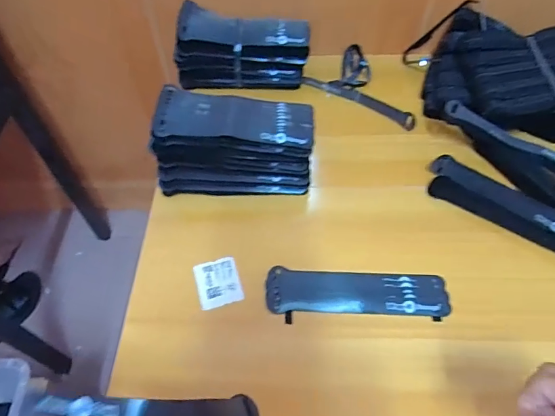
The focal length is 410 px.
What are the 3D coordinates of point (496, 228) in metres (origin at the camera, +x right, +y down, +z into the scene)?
(0.275, 0.026, 0.531)

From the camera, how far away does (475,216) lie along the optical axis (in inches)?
21.27

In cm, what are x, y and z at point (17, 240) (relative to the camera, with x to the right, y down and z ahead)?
(-70.6, 8.9, 105.9)

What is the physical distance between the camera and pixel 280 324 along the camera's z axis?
451 mm

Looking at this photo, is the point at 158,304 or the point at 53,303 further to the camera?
the point at 53,303

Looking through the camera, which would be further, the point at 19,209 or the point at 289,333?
the point at 19,209

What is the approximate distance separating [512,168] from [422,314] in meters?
0.253

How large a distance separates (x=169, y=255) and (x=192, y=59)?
324 mm

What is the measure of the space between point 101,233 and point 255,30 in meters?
0.731

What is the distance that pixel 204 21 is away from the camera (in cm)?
61.1

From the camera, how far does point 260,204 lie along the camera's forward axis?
0.563 meters

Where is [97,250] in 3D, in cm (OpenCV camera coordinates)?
(-48.9, 11.5, 107.3)

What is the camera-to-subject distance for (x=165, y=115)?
1.617 feet

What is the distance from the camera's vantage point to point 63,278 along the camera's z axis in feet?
3.329

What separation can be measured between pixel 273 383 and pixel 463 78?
50.3 centimetres

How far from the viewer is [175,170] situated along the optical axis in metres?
0.531

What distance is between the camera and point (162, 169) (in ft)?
1.739

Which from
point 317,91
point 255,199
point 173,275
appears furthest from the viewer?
point 317,91

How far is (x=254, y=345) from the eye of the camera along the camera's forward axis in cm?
44.2

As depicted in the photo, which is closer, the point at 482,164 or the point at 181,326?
the point at 181,326

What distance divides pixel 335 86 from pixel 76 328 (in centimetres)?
85.7

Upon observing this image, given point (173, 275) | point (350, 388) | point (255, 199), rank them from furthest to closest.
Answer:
1. point (255, 199)
2. point (173, 275)
3. point (350, 388)

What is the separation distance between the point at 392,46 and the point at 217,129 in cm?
38.9
